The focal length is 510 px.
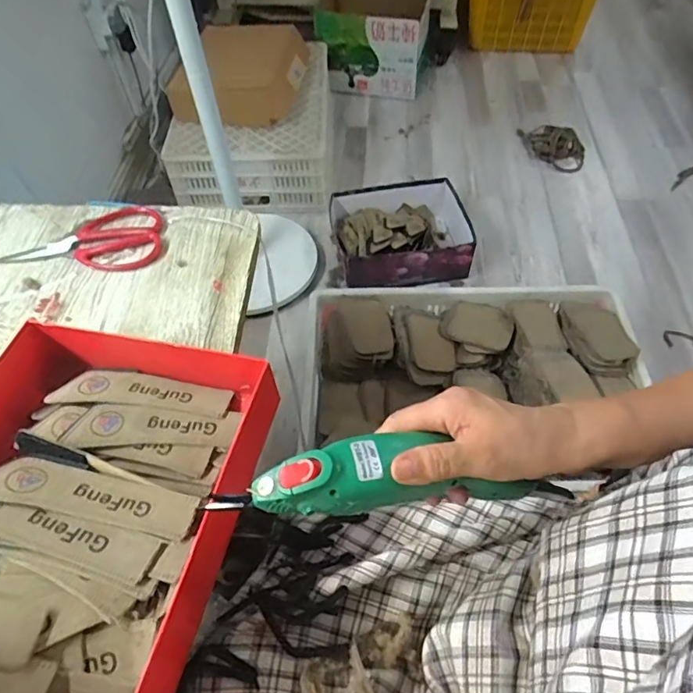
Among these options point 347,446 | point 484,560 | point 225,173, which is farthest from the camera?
point 225,173

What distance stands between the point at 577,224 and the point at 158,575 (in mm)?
1371

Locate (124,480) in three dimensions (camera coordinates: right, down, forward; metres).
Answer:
(-0.174, 0.106, 0.408)

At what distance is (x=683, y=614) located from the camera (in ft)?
0.69

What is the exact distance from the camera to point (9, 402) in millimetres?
476

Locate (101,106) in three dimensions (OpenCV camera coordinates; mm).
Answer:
(-730, -718, 1591)

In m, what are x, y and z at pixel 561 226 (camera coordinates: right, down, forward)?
(0.592, -0.328, 1.380)

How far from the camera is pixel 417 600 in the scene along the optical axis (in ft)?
1.39

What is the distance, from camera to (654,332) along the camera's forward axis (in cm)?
126.1

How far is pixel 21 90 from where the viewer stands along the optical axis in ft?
4.93

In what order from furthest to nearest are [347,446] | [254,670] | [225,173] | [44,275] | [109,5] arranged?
[109,5] > [225,173] > [44,275] > [254,670] > [347,446]

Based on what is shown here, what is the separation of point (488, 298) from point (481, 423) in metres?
0.74

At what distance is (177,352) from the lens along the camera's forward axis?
0.46m

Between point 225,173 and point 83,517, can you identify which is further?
point 225,173

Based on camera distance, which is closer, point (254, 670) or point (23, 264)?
point (254, 670)

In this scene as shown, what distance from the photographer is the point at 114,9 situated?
4.624 ft

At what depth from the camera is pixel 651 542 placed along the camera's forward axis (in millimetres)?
243

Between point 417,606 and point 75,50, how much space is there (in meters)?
1.69

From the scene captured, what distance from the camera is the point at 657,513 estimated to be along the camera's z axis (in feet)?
0.83

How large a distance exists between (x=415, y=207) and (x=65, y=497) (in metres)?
1.21

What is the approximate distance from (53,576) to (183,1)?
0.89 metres

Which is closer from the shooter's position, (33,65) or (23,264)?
(23,264)
